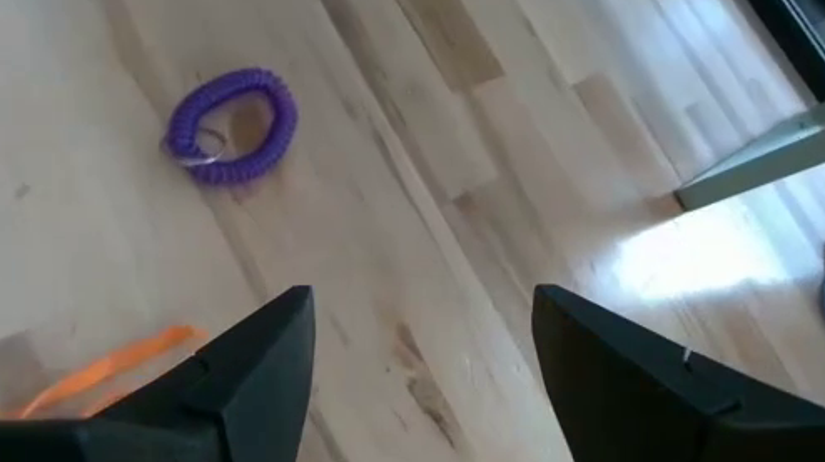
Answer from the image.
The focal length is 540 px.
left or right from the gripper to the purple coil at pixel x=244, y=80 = left
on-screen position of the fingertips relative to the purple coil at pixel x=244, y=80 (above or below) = below
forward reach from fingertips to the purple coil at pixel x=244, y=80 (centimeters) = 12.8
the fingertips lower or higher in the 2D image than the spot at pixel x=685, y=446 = higher
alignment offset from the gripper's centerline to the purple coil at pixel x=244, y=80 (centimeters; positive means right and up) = -6.8, 2.8
